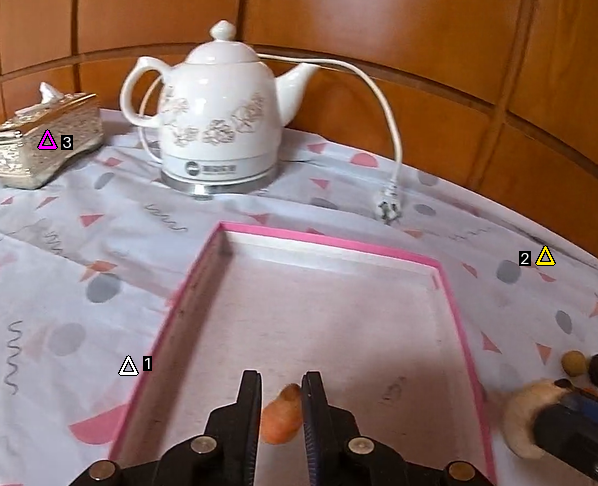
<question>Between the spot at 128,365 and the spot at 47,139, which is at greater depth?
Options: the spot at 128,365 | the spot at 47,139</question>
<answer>the spot at 47,139</answer>
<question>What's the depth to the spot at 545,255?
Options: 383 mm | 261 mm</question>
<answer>383 mm</answer>
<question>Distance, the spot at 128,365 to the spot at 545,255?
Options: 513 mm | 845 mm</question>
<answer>513 mm</answer>
